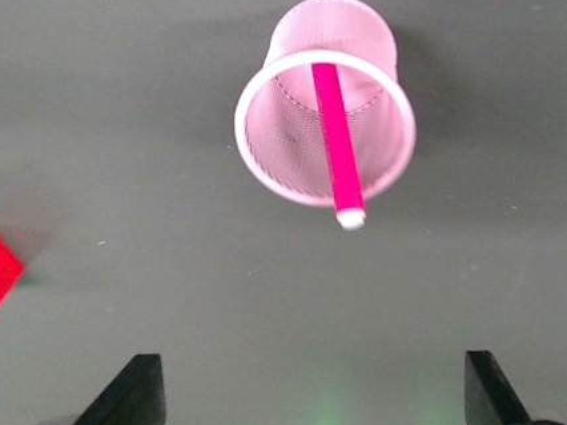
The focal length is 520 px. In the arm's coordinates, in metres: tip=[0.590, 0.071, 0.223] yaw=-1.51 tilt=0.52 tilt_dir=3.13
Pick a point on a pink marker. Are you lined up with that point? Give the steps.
Pink marker: at (346, 185)
Going straight down, the gripper lands at: (337, 164)
Gap right in the image ≈ 0.006 m
Gap up in the image ≈ -0.008 m
Image right, in the arm's axes = (cos(yaw), sin(yaw)) = (cos(-1.51), sin(-1.51)) = (0.061, -0.998)
Image up, in the arm's axes = (-sin(yaw), cos(yaw)) = (0.998, 0.061)
Move = gap right × image right + gap up × image up = 0.006 × (0.061, -0.998) + (-0.008) × (0.998, 0.061) = (-0.008, -0.006) m
Goal = tip + move = (0.590, 0.071) + (-0.008, -0.006) = (0.582, 0.065) m
Distance to move = √((-0.008)² + (-0.006)²) = 0.010 m
Lined up (within 0.02 m)? 0.010 < 0.02, so yes
